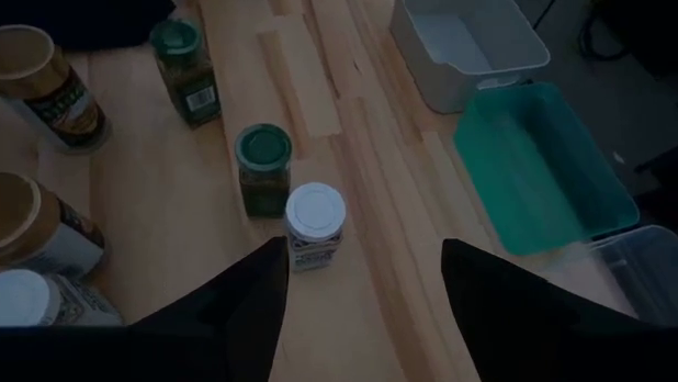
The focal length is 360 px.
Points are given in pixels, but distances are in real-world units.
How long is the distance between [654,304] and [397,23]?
445 mm

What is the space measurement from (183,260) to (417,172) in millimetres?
269

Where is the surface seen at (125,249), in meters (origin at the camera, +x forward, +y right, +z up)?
(0.333, -0.201, -0.055)

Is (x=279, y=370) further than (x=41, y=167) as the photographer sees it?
No

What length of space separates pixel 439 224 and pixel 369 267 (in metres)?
0.097

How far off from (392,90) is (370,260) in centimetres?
23.3

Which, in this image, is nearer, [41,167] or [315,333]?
[315,333]

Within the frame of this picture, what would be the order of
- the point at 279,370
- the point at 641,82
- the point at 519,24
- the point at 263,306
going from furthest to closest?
1. the point at 641,82
2. the point at 519,24
3. the point at 279,370
4. the point at 263,306

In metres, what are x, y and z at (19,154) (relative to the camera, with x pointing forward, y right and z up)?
(0.355, -0.323, 0.037)

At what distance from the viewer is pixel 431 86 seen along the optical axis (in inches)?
17.59

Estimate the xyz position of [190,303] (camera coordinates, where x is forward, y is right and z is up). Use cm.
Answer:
(6.6, -2.8, -2.1)

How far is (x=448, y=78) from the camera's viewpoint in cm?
41.4

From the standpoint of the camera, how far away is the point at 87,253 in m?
0.291

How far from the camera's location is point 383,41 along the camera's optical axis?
0.511 meters

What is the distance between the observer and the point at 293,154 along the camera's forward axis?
407 millimetres

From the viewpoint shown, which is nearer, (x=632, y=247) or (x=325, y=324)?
(x=325, y=324)

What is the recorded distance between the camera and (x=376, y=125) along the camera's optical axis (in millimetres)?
443

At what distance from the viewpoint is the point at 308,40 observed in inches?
19.26

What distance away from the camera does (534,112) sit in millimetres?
454

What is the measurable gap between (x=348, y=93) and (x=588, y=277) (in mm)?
352

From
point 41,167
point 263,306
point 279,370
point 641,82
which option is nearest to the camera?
point 263,306

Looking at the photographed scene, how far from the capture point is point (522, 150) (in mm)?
462

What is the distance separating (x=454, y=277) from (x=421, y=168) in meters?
0.340
